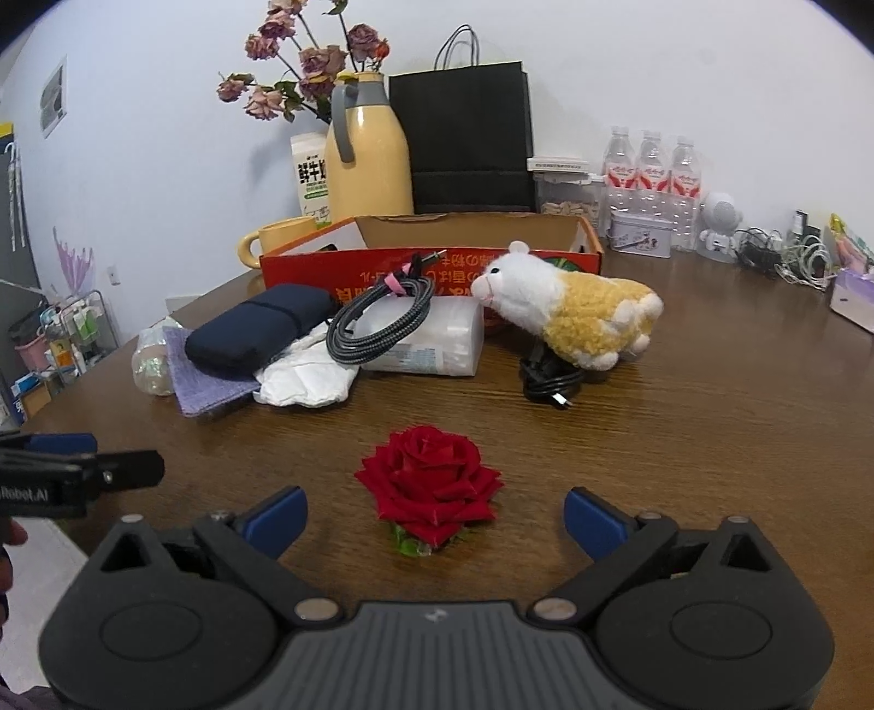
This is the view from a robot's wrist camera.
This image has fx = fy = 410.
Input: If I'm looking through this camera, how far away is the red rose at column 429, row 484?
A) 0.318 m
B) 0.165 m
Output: B
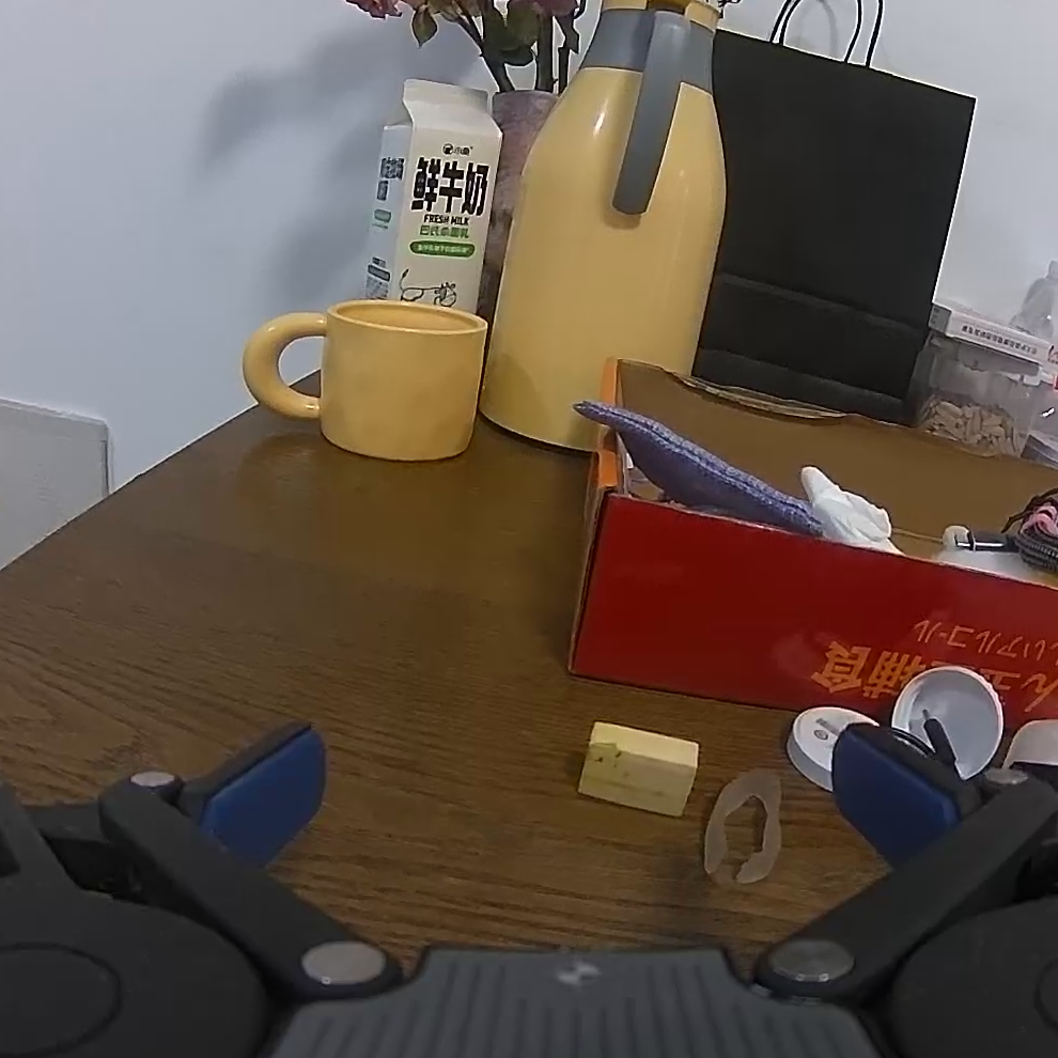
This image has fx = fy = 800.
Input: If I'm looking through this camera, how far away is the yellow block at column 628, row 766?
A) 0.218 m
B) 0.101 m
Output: A
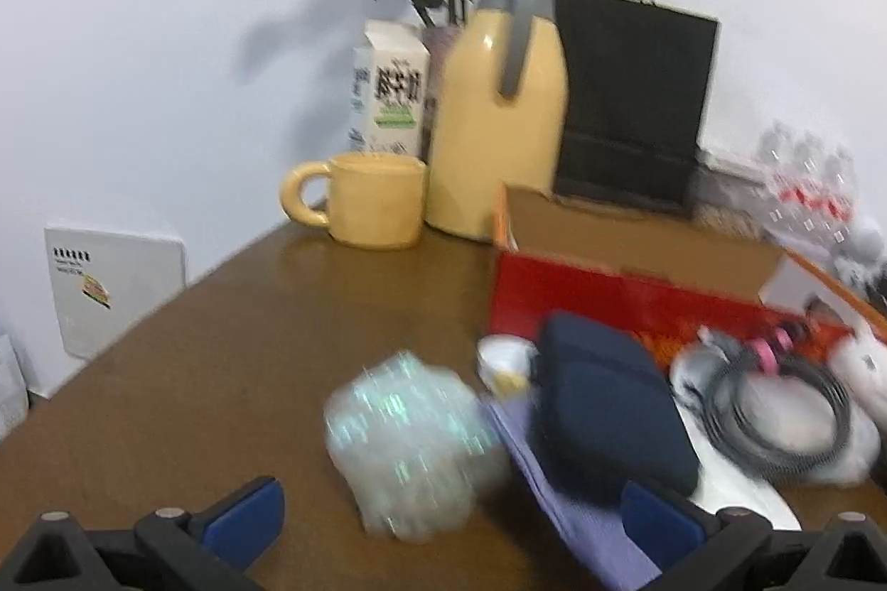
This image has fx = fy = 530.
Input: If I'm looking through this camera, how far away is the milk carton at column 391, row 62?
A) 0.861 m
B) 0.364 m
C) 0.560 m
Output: C
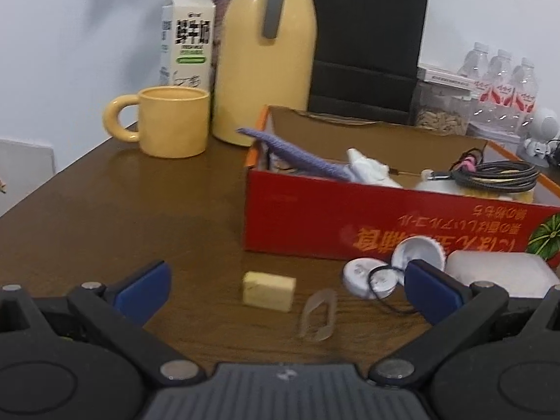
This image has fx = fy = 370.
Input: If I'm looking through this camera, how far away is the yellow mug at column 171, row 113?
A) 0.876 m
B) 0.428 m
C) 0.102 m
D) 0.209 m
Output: B
